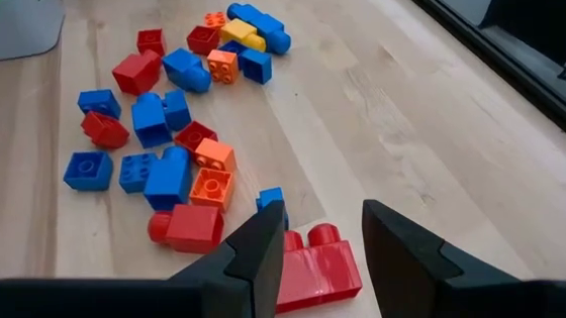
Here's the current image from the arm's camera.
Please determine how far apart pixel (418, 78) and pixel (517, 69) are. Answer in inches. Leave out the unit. 4.8
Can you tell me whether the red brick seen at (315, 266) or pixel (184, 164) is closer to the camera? red brick seen at (315, 266)
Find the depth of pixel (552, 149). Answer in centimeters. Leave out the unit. 34.7
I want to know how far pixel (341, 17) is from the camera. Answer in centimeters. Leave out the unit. 50.2
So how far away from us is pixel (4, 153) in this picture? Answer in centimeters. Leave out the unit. 35.3
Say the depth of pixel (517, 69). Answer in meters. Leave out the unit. 0.401
